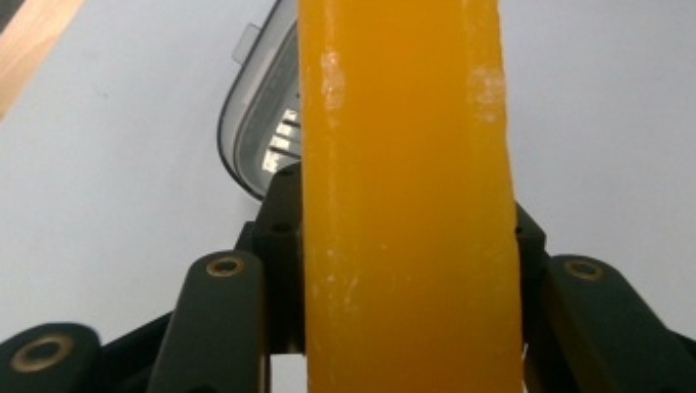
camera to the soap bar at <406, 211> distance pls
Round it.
Looks like 7 cm.

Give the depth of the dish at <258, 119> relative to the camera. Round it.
Around 22 cm.

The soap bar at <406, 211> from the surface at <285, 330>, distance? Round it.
About 3 cm, straight-line.

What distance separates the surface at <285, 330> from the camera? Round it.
Around 8 cm.

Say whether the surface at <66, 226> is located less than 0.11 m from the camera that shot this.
no

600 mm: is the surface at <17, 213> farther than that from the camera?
no

